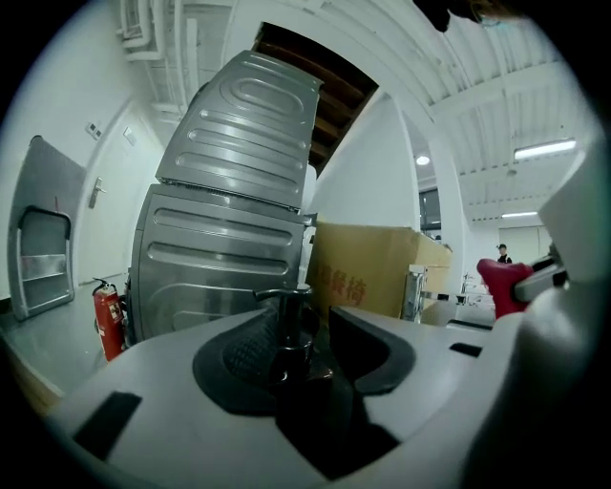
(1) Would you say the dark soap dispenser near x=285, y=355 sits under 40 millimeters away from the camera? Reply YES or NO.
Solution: NO.
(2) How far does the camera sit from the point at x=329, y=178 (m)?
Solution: Around 1.833 meters.
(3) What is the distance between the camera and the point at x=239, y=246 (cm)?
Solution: Around 38.7 centimeters.
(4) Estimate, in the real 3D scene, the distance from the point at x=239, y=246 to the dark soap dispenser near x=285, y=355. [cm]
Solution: Around 35.5 centimeters.
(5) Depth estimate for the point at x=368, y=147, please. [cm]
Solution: Around 125.5 centimeters.
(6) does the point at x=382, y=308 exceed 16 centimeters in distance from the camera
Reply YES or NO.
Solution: YES.
